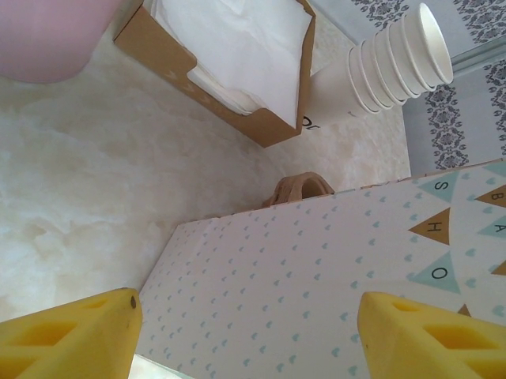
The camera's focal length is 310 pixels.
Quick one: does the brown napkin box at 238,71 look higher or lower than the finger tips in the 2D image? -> The brown napkin box at 238,71 is higher in the 2D image.
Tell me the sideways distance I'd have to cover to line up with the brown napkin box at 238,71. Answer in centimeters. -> Maybe 1.3 centimeters left.
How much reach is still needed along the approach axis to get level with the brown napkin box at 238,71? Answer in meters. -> 0.270 meters.
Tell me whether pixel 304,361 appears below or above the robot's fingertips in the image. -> In the image, pixel 304,361 is below the robot's fingertips.
